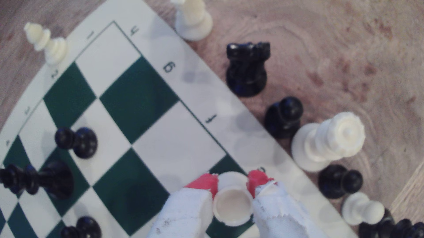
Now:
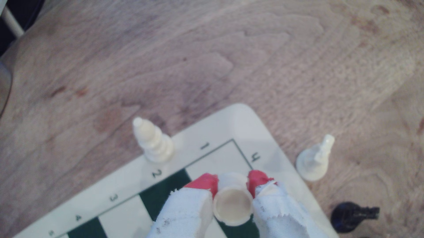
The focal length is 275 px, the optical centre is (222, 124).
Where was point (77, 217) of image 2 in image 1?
[7, 142]
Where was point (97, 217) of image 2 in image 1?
[18, 135]
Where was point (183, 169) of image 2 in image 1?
[74, 63]
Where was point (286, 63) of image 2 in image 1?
out of view
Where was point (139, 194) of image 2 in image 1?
[43, 98]
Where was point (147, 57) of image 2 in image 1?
out of view
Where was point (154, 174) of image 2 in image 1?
[52, 75]
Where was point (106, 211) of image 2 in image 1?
[23, 125]
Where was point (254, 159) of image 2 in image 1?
[133, 33]
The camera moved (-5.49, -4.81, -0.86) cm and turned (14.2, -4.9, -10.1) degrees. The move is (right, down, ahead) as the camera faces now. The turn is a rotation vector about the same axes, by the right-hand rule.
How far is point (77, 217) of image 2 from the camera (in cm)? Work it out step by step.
Match in image 1: (7, 142)
Lens distortion: too large to triangulate
Estimated depth ≈ 16.7 cm
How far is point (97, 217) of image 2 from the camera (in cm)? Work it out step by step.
Match in image 1: (18, 135)
Lens distortion: too large to triangulate
Estimated depth ≈ 16.6 cm
